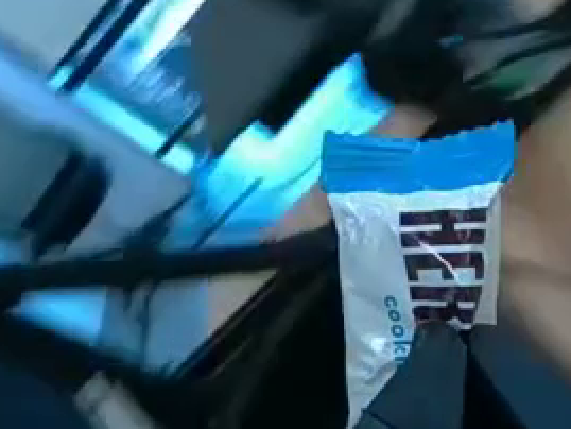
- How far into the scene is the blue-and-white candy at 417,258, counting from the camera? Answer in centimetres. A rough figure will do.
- 11 centimeters
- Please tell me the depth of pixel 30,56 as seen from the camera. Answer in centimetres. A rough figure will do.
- 309 centimeters
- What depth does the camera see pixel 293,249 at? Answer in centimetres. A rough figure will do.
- 54 centimeters
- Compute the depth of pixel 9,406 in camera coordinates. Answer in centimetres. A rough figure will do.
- 67 centimeters
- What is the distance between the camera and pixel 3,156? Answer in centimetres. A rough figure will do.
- 320 centimeters
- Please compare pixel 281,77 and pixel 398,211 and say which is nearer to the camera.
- pixel 398,211
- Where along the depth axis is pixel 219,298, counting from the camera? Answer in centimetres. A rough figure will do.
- 75 centimeters
